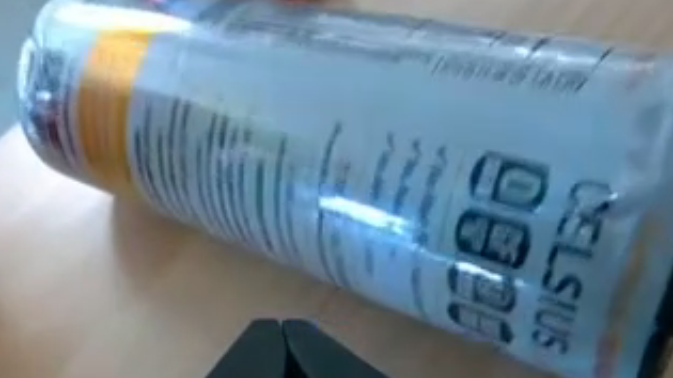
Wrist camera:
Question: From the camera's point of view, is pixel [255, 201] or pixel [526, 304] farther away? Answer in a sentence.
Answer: Between pixel [255, 201] and pixel [526, 304], the one that lies farther from the camera is pixel [255, 201].

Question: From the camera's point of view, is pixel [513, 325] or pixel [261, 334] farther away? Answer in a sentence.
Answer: Between pixel [513, 325] and pixel [261, 334], the one that lies farther from the camera is pixel [513, 325].

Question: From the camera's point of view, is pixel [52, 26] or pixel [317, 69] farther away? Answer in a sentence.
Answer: Between pixel [52, 26] and pixel [317, 69], the one that lies farther from the camera is pixel [52, 26].

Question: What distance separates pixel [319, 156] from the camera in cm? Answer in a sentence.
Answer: The picture puts pixel [319, 156] at a depth of 12.8 cm.

